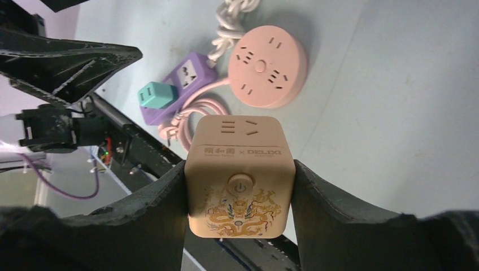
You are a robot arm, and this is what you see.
If you widened the canvas to add room next to the teal adapter @ 159,94 on the side away from the beige cube adapter @ 240,169, which edge would you extend, left or right? Left.
Suppose the teal adapter @ 159,94 and the beige cube adapter @ 240,169 swapped positions. From the camera's view, which side of the teal adapter @ 159,94 would the beige cube adapter @ 240,169 sit on, right or left? Left.
